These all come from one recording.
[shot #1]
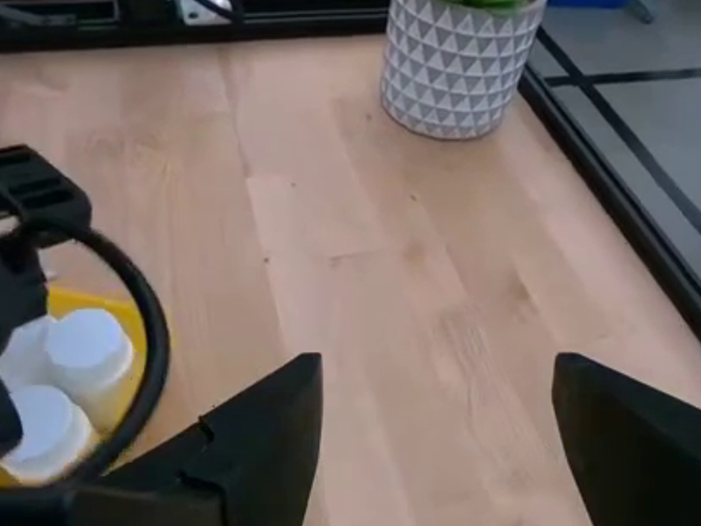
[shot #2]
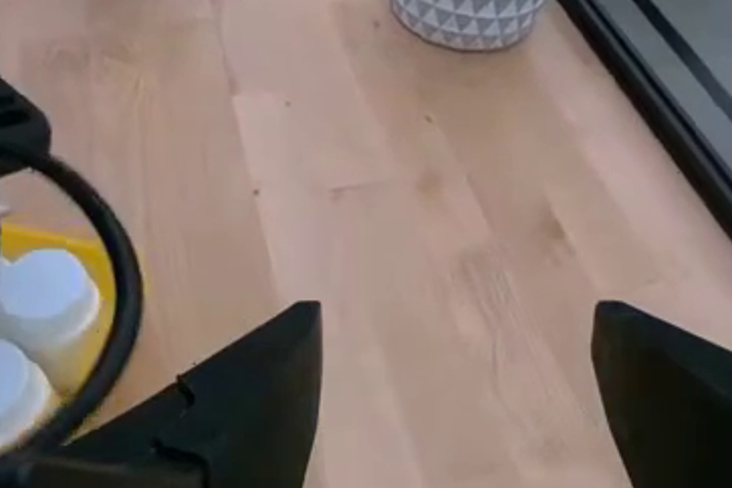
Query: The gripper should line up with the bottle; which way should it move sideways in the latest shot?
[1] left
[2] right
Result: [1]
